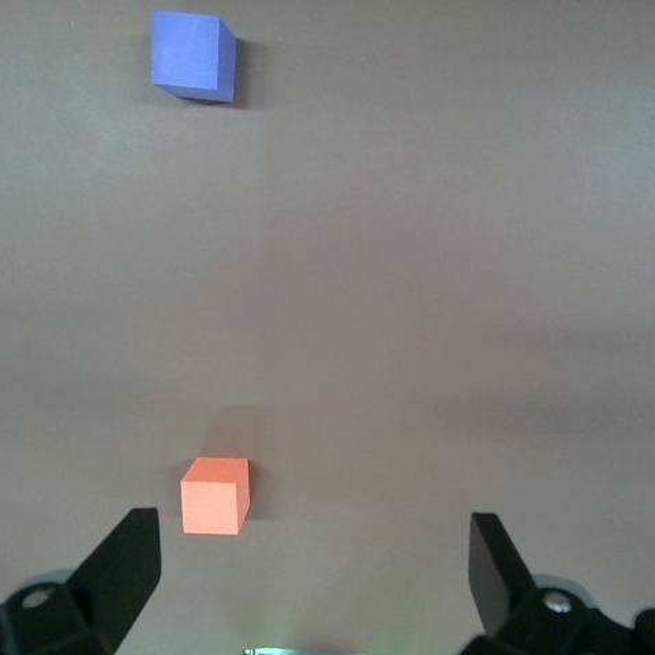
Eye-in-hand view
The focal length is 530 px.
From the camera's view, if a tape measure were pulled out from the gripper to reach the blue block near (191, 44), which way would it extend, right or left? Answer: Left.
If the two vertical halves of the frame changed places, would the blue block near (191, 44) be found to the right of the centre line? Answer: Yes.
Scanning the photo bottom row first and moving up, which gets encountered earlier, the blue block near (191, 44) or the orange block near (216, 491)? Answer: The orange block.
